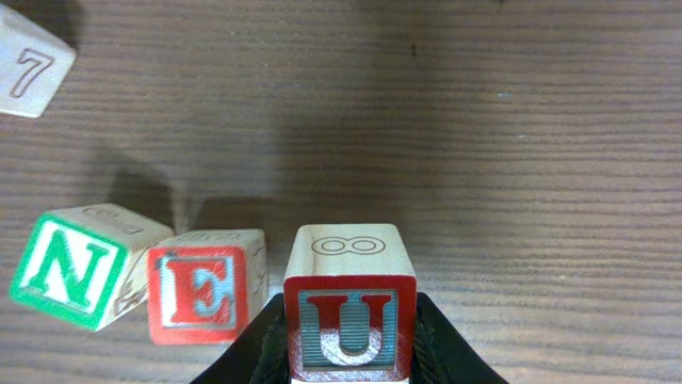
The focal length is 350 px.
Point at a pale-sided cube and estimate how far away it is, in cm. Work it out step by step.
Location: (348, 277)
Edges: (286, 302), (415, 302)
Apparent span = 415 - 286 = 129 px
Actual span ≈ 2.8 cm
Distance from the camera = focal length × actual span / apparent span = 350 × 2.8 / 129 = 7.6 cm
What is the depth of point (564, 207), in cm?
13.6
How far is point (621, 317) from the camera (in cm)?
13.9
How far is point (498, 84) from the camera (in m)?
0.133
